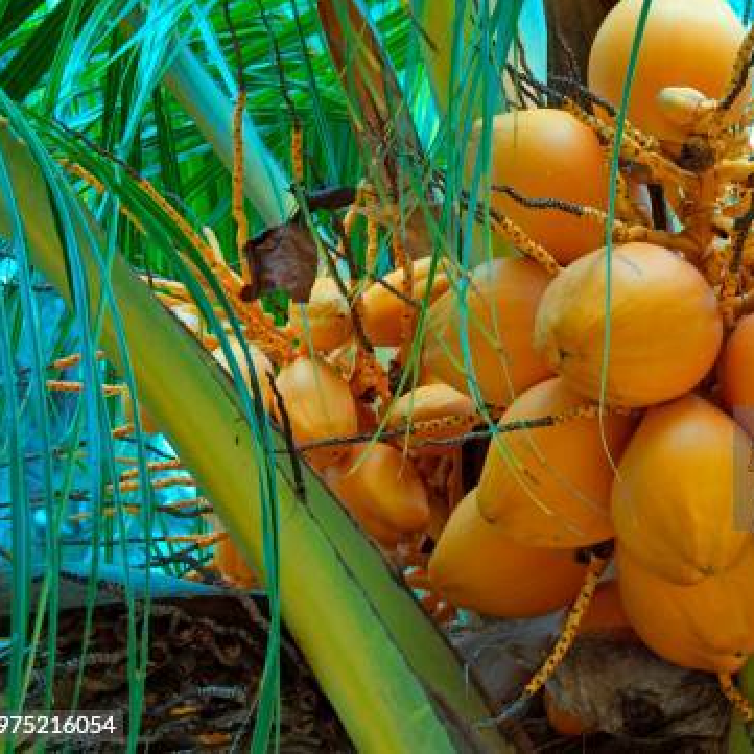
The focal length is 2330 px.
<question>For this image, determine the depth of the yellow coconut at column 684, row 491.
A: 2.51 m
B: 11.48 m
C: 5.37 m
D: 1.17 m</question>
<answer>A</answer>
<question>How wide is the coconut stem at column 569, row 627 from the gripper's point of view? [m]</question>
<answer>0.02 m</answer>
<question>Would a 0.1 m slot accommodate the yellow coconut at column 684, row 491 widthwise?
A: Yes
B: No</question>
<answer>B</answer>
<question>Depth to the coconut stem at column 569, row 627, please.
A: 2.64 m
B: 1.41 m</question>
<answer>A</answer>
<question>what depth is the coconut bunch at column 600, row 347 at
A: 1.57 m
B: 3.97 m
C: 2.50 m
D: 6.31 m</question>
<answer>C</answer>
